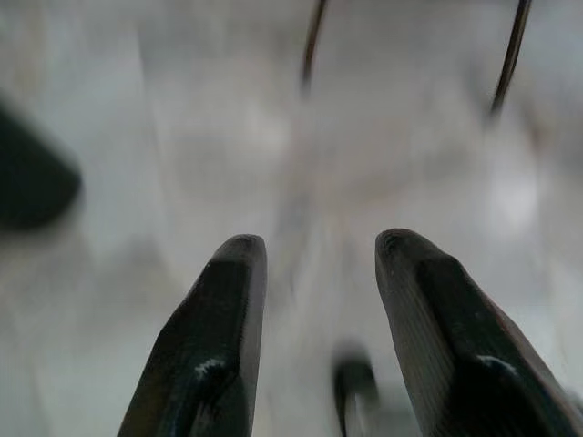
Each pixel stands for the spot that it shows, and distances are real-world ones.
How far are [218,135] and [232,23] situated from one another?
0.324 meters

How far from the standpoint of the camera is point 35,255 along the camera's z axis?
0.834 metres

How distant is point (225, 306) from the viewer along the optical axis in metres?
0.063

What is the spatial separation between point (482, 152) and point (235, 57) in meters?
0.609

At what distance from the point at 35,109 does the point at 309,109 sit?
0.694 m

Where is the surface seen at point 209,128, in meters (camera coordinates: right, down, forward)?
(-0.195, -0.194, 0.847)

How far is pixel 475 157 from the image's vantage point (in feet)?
2.593

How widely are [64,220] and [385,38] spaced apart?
0.857 m

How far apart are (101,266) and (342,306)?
51.9cm

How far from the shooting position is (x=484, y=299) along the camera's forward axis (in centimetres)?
6.5

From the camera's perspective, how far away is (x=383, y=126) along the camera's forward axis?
32.37 inches

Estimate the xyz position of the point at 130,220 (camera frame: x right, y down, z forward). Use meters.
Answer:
(-0.358, 0.015, 0.810)

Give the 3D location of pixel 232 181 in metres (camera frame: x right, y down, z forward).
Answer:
(-0.133, -0.069, 0.798)

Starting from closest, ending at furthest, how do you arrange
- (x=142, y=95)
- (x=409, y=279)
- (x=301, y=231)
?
1. (x=409, y=279)
2. (x=301, y=231)
3. (x=142, y=95)

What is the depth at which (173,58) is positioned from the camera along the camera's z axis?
0.930m

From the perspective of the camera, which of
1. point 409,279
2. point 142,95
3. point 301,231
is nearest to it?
point 409,279

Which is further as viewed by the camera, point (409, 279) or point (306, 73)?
point (306, 73)

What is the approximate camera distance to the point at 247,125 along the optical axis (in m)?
0.840

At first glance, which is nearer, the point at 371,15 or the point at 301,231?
the point at 301,231

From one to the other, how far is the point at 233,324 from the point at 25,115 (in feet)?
3.727

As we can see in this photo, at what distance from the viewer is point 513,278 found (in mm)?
637

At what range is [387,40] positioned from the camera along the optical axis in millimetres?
882
